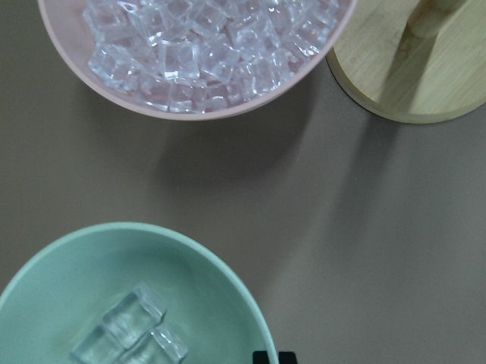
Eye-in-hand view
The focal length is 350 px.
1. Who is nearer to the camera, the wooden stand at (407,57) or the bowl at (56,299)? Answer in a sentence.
Of the wooden stand at (407,57) and the bowl at (56,299), the one in front from the camera's view is the bowl.
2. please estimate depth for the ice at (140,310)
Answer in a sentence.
The ice at (140,310) sits 7.6 inches from the camera.
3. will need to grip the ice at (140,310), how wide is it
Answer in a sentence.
In reality, the ice at (140,310) is 0.8 inches wide.
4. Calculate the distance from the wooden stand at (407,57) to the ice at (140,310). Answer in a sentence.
A straight line from the wooden stand at (407,57) to the ice at (140,310) would be 10.2 inches long.
